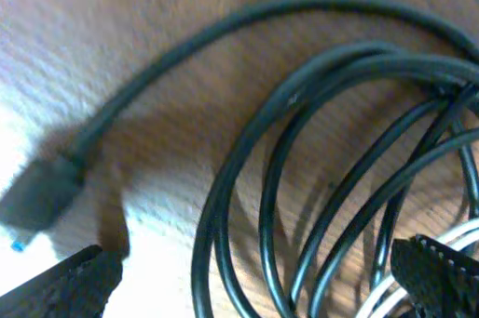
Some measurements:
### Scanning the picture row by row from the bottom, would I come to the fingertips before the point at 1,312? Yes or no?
no

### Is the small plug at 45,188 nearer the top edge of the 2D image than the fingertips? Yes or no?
yes

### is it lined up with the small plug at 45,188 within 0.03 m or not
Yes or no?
no

